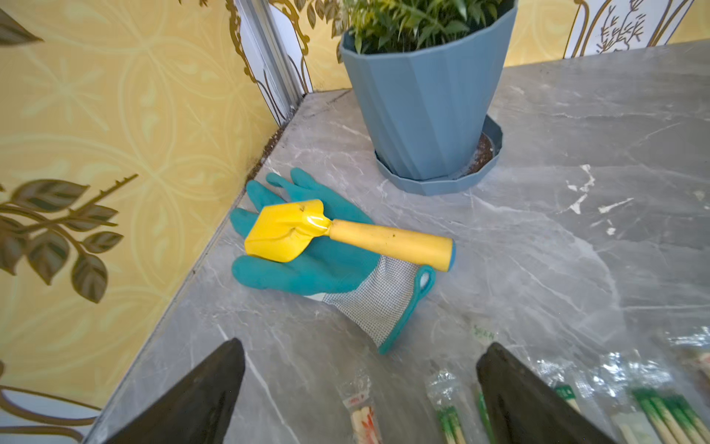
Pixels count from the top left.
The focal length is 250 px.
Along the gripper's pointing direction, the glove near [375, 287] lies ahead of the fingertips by 95 mm.
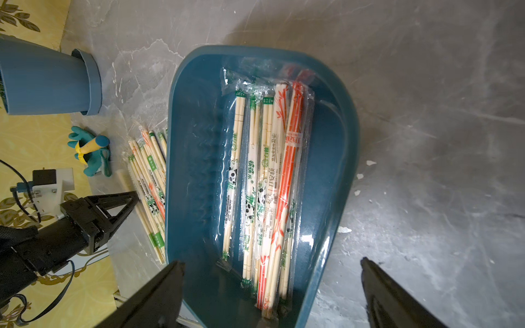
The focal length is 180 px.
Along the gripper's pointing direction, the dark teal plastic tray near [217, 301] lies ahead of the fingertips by 56 mm.
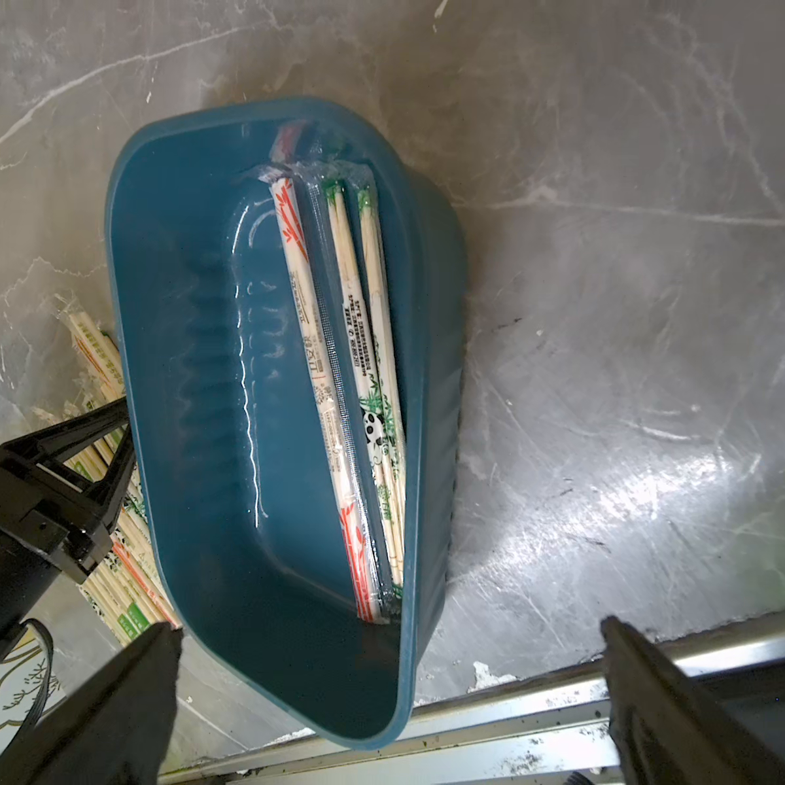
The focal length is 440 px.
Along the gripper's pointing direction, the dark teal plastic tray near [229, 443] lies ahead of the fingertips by 158 mm.
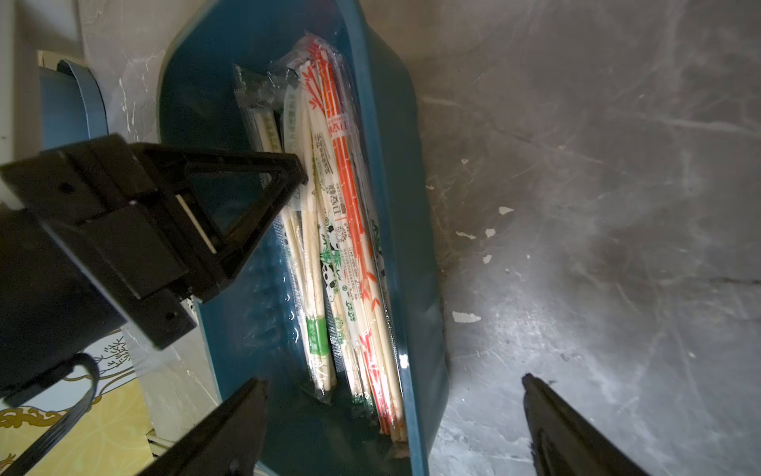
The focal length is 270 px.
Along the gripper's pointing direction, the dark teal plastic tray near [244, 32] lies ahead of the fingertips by 111 mm.
